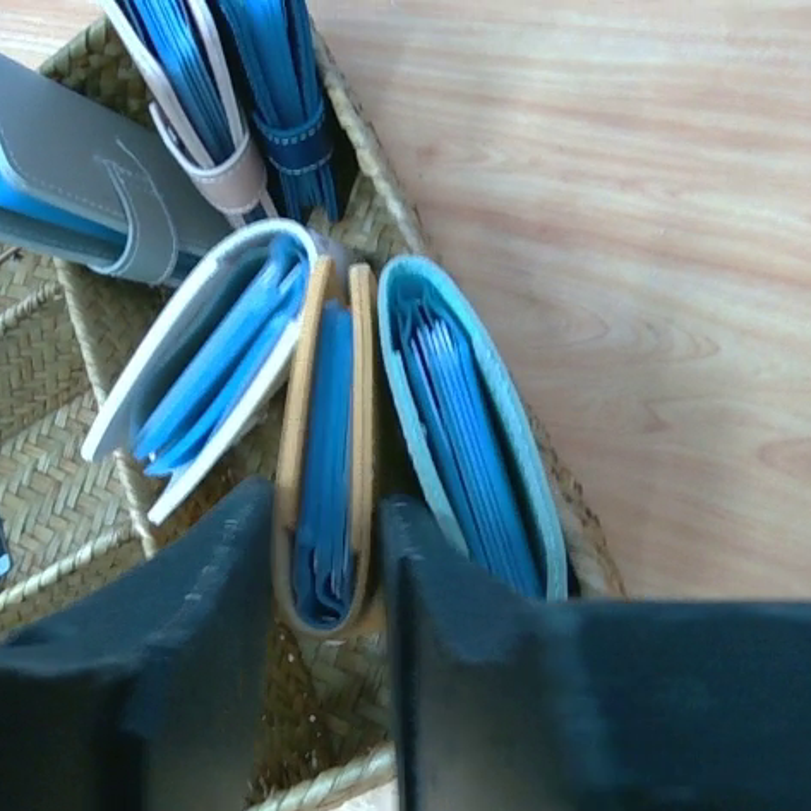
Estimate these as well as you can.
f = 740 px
How far does the camera sit from the card holder at (324, 582)?
=> 12.7 centimetres.
What's the real length of the card holder at (324, 582), longest dimension?
=> 7.2 centimetres.
Would a 3 centimetres slot accommodate the card holder at (324, 582) widthwise? Return a boolean.
=> True
